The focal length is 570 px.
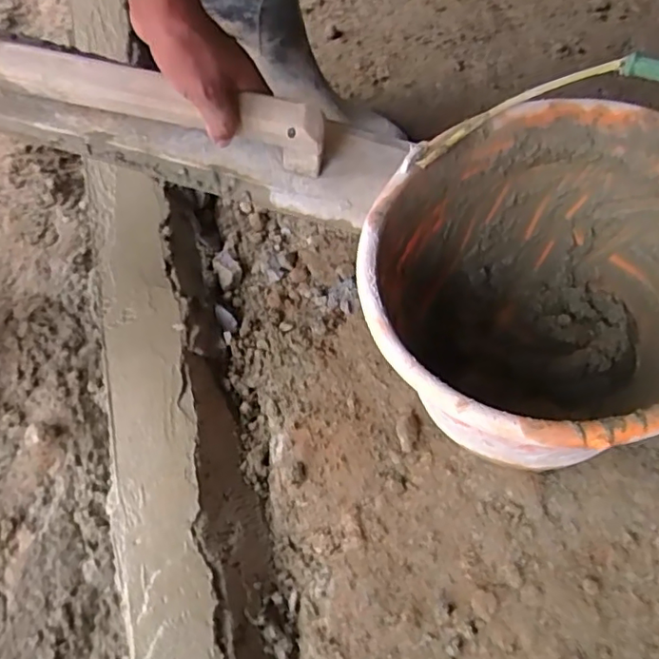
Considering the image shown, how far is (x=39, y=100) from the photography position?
51.5 cm

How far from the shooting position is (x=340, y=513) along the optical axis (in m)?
0.529

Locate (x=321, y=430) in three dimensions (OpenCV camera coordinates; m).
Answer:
(-0.007, 0.101, 0.569)

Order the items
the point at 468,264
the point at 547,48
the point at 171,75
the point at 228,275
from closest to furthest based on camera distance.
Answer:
1. the point at 171,75
2. the point at 468,264
3. the point at 228,275
4. the point at 547,48

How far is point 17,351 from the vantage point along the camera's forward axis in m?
0.691

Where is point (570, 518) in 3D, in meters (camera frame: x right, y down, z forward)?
(0.220, 0.173, 0.516)

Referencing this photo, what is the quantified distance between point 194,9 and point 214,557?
45.2 centimetres

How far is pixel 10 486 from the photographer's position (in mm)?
615

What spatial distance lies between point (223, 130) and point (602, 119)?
31.9 cm

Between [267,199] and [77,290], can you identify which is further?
[77,290]

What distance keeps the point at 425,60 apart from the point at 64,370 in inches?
25.89

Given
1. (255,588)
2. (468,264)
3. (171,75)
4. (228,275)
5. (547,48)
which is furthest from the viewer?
(547,48)

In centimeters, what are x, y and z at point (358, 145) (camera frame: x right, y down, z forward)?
(3.0, -19.2, 60.3)

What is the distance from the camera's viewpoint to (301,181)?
1.847 feet

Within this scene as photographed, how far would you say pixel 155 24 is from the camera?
0.438m

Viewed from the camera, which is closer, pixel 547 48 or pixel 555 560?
pixel 555 560

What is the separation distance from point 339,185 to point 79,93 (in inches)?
9.49

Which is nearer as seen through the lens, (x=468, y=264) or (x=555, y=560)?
(x=555, y=560)

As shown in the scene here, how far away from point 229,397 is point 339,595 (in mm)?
237

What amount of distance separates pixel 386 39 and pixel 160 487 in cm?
71.6

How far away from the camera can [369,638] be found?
1.567 feet

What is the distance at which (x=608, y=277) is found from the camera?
1.868 ft

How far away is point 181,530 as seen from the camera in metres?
0.515
